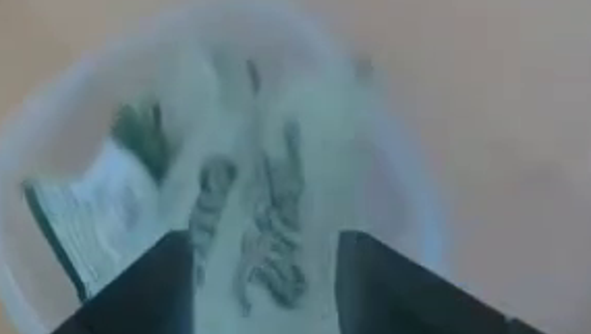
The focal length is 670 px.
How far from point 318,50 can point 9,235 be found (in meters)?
0.10

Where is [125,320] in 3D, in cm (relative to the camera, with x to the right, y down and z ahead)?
(-1.8, 1.6, 7.0)

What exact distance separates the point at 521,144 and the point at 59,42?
0.416 ft

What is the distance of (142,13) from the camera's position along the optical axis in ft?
0.58

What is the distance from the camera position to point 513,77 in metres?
0.19

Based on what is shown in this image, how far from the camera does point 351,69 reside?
0.18 meters

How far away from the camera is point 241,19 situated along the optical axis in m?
0.18

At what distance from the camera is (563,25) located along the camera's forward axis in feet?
0.62

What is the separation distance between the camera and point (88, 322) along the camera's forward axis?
0.07m

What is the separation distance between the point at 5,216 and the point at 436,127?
0.386 feet

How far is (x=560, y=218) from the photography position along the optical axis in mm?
191

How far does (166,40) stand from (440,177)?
0.08m

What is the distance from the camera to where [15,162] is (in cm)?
17.3

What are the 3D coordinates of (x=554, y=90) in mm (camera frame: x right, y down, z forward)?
(67, -20, 189)
